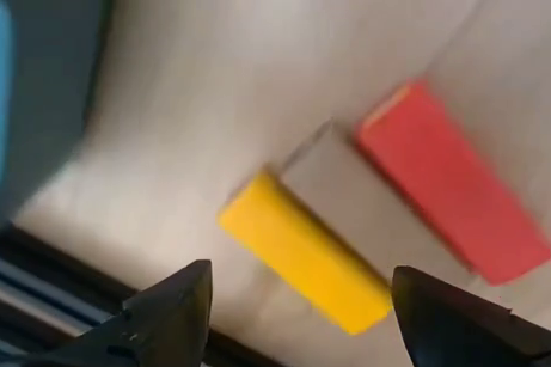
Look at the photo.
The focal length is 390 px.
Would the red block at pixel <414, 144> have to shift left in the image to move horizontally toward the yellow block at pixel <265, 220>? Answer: yes
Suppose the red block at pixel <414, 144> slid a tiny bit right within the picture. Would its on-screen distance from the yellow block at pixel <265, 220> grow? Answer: yes
